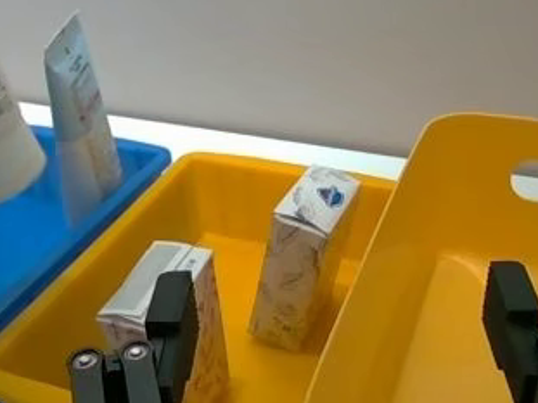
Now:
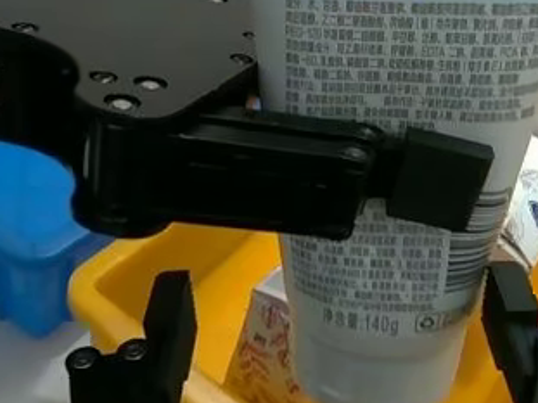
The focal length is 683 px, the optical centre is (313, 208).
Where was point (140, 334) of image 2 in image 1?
[35, 383]
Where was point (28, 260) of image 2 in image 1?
out of view
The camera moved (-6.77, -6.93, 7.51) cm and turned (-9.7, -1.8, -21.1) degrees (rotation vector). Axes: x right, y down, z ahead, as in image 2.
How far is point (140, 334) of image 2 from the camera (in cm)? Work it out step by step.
Same point in image 1: (35, 383)
Lens distortion: small
Corrected for the turn = (35, 383) rotated by (9.7, 1.8, 21.1) degrees = (41, 161)
Parallax in y = 161 - 334 = -173 px
Pixels from centre = 161 - 208 = -47 px
Depth = (focal length * move down - pixels from centre * move ahead) / parallax = (683 * (-6.93) - (-47) * 7.51) / (-173) = (-4733.19 - (-352.97)) / (-173) = -4380.22 / (-173) = 25.3 cm
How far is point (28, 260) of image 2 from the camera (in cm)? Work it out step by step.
Same point in image 1: out of view, so can't triangulate
Estimated depth ~ 26.5 cm
